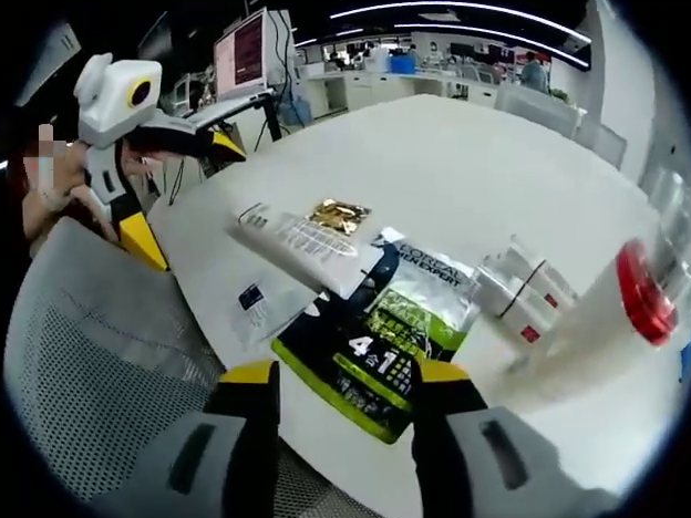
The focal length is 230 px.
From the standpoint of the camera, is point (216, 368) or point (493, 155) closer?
point (216, 368)

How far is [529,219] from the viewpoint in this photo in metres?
0.225

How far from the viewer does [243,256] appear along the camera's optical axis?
239mm

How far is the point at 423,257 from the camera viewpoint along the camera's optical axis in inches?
8.04

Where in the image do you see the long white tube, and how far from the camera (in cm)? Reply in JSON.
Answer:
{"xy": [299, 242], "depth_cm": 20.9}

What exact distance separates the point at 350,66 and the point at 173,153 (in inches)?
181.48

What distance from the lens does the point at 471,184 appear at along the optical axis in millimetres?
284

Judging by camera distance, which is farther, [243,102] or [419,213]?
[243,102]

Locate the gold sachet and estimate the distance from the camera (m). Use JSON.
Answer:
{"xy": [340, 215], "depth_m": 0.264}

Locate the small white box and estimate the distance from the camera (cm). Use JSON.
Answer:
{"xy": [524, 303], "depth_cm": 13.1}

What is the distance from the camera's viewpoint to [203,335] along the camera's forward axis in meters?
0.182

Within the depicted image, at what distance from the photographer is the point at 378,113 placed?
0.589 meters

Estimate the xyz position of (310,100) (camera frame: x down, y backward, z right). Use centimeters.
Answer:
(-243.4, -294.8, -53.7)

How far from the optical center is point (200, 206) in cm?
34.1

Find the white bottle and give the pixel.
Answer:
(598, 320)

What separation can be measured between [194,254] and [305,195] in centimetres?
16.9

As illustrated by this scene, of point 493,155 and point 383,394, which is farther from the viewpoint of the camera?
point 493,155

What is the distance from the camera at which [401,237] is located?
0.225 meters

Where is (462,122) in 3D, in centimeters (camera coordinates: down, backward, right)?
(-37.8, -50.5, 32.2)

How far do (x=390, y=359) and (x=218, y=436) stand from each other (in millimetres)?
123

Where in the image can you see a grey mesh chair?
(94, 359)

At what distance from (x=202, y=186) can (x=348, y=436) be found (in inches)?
19.27
